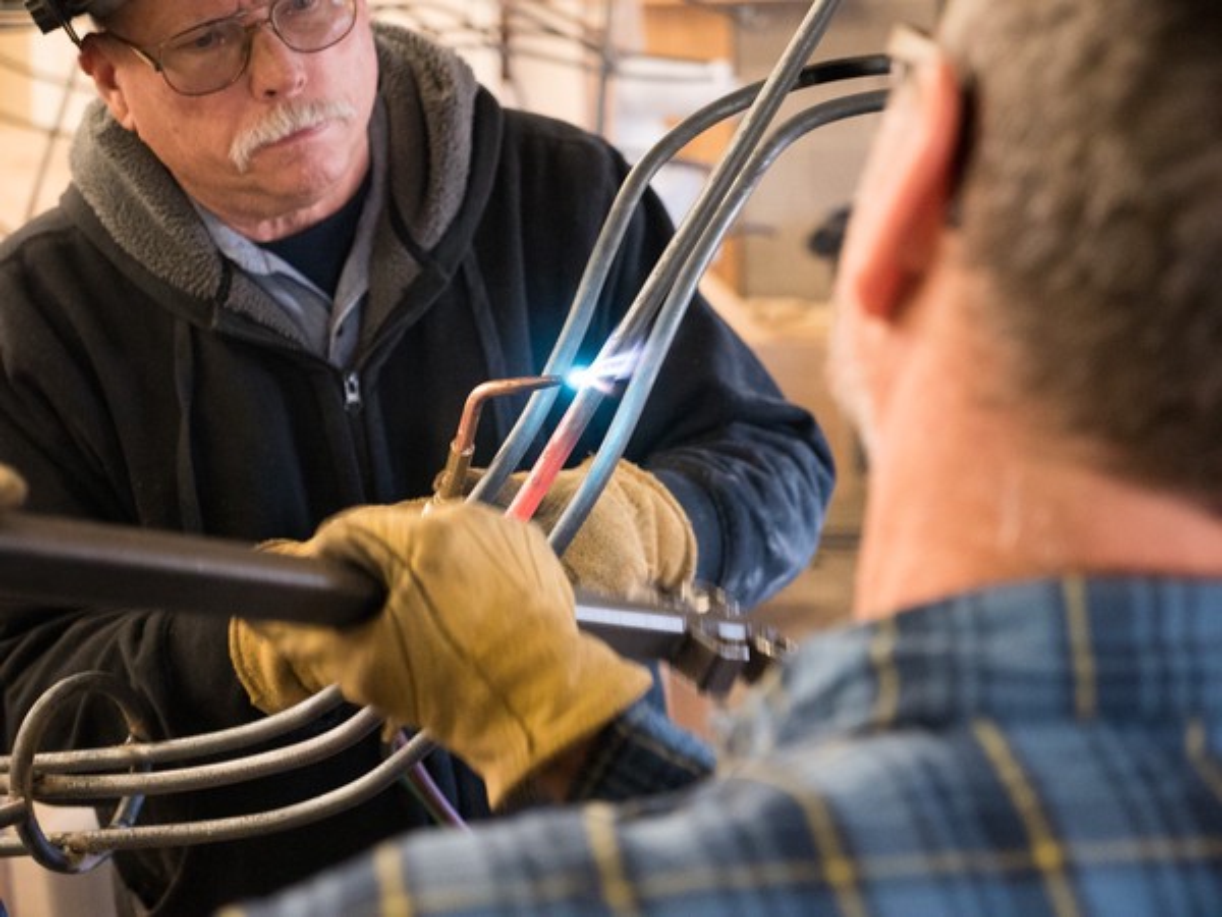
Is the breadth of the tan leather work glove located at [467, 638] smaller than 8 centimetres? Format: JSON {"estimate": false}
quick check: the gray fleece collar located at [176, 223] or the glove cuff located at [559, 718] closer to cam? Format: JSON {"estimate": "glove cuff"}
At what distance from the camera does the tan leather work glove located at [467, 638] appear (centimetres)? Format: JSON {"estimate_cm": 145}
